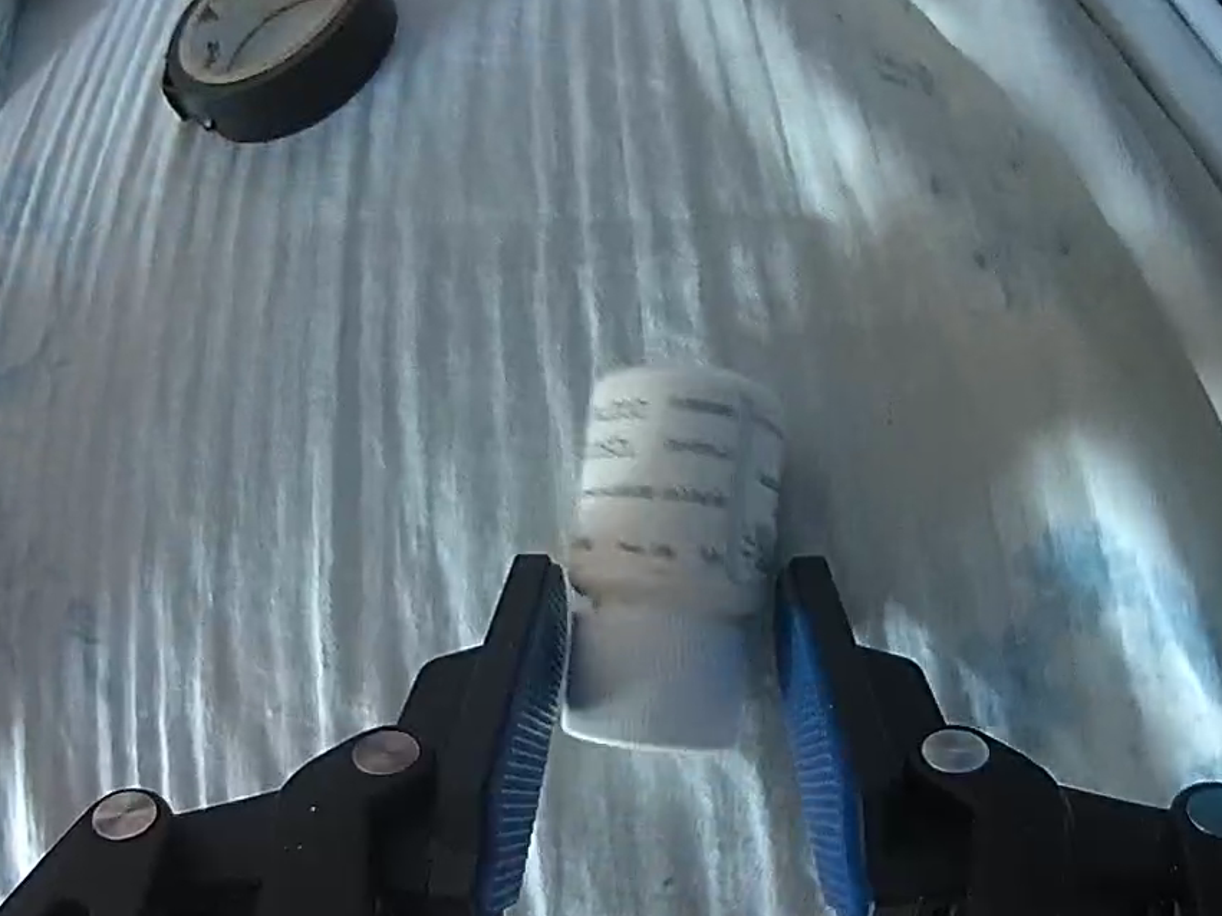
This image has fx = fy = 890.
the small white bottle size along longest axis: 54 millimetres
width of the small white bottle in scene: 30 millimetres
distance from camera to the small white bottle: 118 millimetres
